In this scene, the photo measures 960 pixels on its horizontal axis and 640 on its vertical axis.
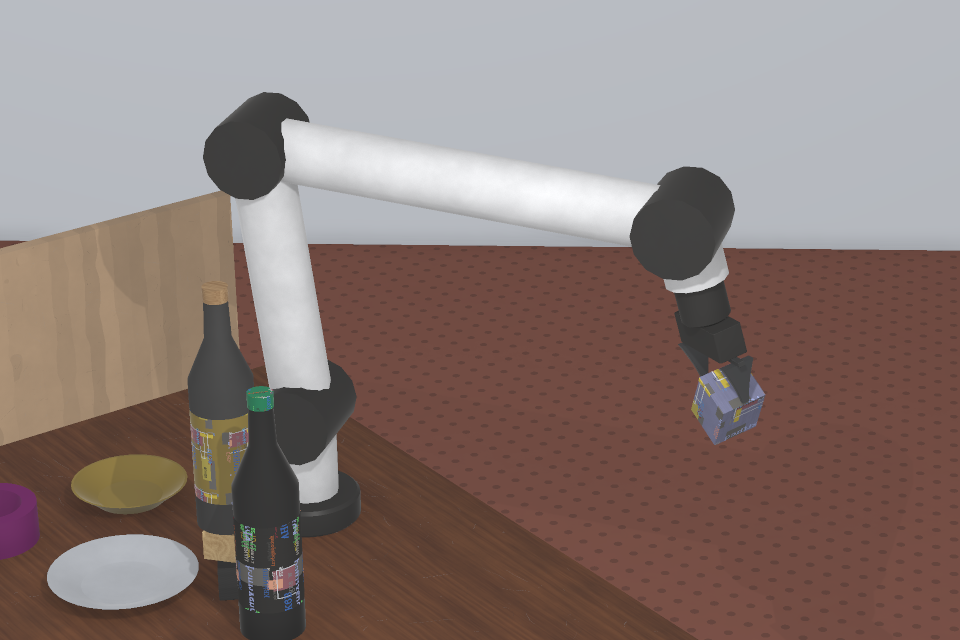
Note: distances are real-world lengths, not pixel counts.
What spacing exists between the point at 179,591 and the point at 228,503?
0.121 meters

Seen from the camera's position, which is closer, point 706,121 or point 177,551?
point 177,551

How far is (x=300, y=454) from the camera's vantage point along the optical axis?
3215mm

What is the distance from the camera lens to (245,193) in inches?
121.72

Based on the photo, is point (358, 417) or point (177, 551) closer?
point (177, 551)

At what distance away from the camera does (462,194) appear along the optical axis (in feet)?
9.908

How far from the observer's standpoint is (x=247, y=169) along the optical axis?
3.078m

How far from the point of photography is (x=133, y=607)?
3.068m

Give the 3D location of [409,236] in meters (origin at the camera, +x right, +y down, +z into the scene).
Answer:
(-0.154, -0.183, 5.793)

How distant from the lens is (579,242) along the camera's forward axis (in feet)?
18.936

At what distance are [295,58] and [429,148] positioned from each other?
2641mm

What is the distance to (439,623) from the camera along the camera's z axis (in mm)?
3062

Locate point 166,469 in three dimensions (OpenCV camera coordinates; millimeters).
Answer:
(-401, 191, 3390)

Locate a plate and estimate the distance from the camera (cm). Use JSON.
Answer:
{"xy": [129, 483], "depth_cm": 338.4}

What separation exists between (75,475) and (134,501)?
0.087 m

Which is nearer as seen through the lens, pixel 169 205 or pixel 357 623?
pixel 357 623

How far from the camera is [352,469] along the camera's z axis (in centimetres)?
341.8

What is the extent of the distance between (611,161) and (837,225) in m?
0.508
